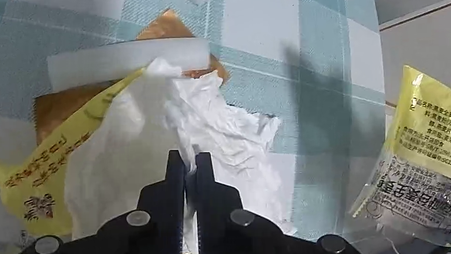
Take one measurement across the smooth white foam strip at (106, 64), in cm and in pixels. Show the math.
Physical span ≈ 9.4 cm
Edges: (48, 72), (210, 51)
Span in pixels = √((210 − 48)² + (72 − 51)²) = 163 px
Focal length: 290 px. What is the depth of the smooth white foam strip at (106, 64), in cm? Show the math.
Distance = focal length × physical span / span in pixels = 290 × 9.4 / 163 = 16.7 cm
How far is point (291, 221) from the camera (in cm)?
19.7
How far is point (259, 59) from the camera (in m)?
0.207
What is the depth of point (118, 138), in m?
0.127
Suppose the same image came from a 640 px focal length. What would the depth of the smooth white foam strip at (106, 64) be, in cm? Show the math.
Distance = focal length × physical span / span in pixels = 640 × 9.4 / 163 = 36.9 cm
